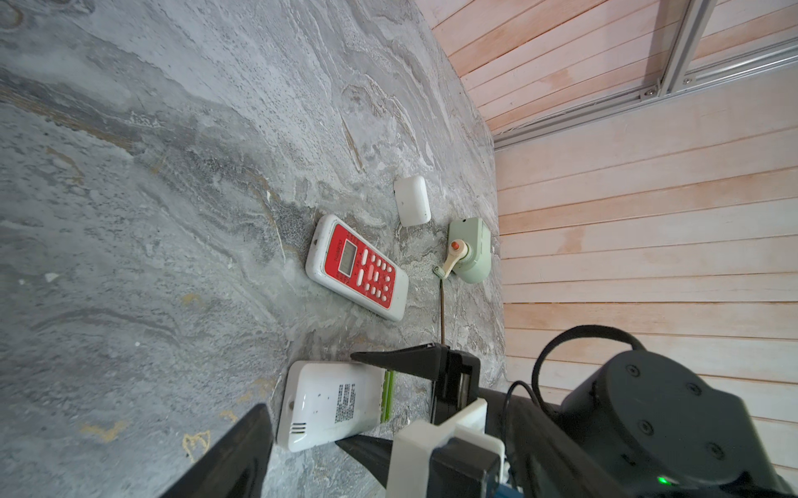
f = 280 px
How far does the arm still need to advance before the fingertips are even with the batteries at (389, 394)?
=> Still 13.1 cm.
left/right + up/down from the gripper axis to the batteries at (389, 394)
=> Shift 0.1 cm to the right and 15.3 cm down.
